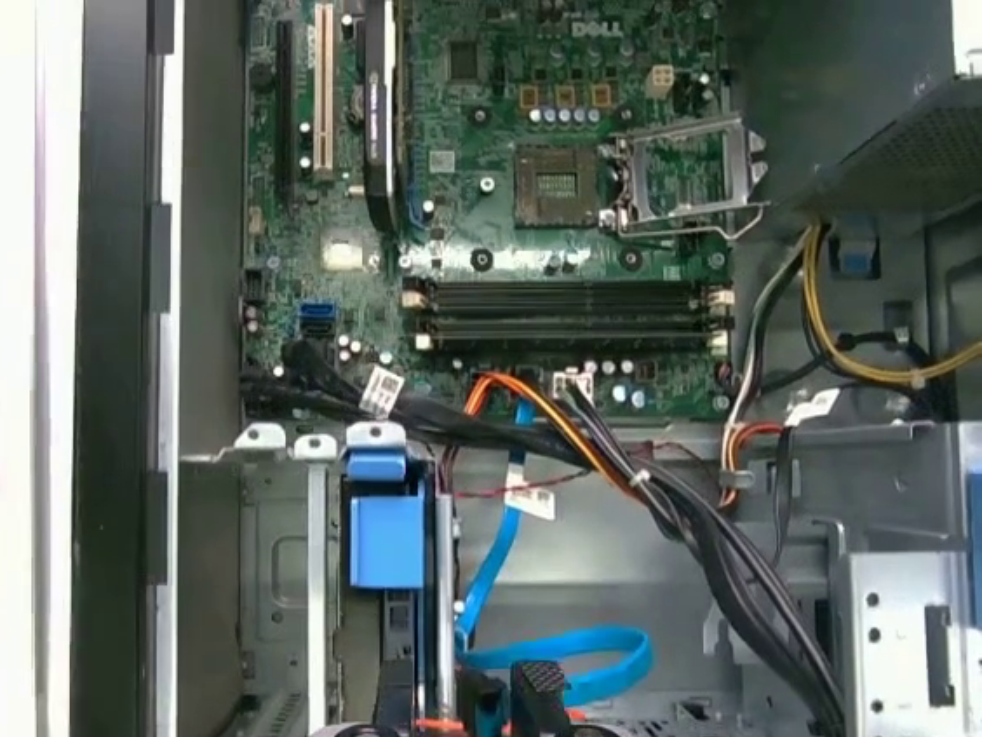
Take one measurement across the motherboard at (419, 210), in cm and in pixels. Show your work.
True size ≈ 21.9 cm
Edges: (248, 210), (692, 210)
Size in pixels = 692 − 248 = 444 px
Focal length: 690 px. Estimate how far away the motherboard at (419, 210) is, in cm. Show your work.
Depth = focal length × true size ÷ size in pixels = 690 × 21.9 ÷ 444 = 34.0 cm
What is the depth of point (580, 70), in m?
0.352
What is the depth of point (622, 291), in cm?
34.0
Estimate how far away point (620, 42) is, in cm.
35.3
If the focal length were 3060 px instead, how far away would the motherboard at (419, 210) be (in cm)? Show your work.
Depth = focal length × true size ÷ size in pixels = 3060 × 21.9 ÷ 444 = 150.9 cm
